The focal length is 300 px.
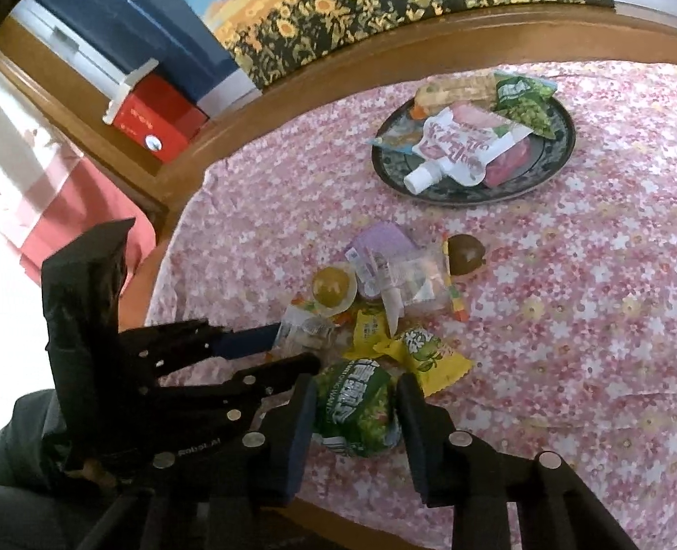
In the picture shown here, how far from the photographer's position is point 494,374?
134 mm

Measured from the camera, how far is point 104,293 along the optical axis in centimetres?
10.9

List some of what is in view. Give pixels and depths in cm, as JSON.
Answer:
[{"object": "red box", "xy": [161, 115], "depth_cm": 48.2}, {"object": "brown jelly cup", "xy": [464, 253], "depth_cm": 17.3}, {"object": "puffy green pea packet", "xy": [356, 409], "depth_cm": 10.2}]

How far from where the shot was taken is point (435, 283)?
0.154 m

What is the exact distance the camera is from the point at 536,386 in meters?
0.117

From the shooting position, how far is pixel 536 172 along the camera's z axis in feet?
0.568

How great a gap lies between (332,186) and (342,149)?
59 mm

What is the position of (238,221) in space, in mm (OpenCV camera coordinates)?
(-126, -69, 364)

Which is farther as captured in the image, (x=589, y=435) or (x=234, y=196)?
(x=234, y=196)

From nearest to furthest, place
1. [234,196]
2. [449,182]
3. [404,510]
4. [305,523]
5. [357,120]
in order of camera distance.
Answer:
1. [404,510]
2. [305,523]
3. [449,182]
4. [357,120]
5. [234,196]

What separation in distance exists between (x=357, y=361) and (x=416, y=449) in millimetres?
51

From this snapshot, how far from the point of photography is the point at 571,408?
0.099 meters

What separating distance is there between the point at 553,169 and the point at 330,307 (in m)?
0.179

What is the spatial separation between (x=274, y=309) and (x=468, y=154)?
0.191 metres

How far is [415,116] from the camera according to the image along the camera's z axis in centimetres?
24.7

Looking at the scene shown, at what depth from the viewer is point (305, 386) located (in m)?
0.106

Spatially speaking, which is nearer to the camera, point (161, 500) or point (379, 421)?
point (161, 500)

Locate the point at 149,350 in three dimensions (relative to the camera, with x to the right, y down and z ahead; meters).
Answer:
(-0.128, 0.047, 0.170)
